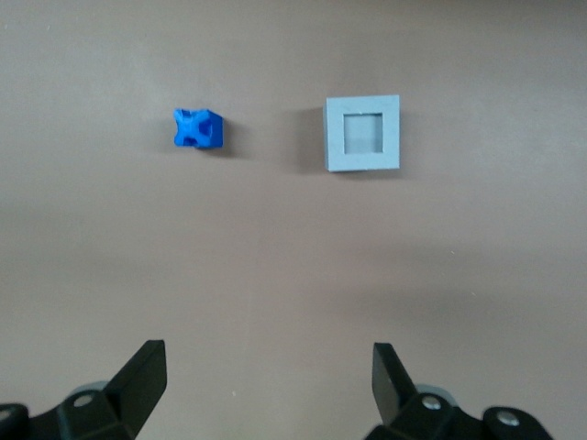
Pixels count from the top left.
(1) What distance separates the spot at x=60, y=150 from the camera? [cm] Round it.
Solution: 52 centimetres or so.
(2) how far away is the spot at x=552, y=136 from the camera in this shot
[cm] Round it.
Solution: Somewhere near 52 centimetres.
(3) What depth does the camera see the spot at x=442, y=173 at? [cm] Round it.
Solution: It's roughly 53 centimetres from the lens.
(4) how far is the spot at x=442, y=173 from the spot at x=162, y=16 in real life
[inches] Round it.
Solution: Around 18 inches.
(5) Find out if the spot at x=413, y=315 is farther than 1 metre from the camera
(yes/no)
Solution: no
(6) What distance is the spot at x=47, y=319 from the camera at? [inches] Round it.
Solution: Estimated at 22 inches.
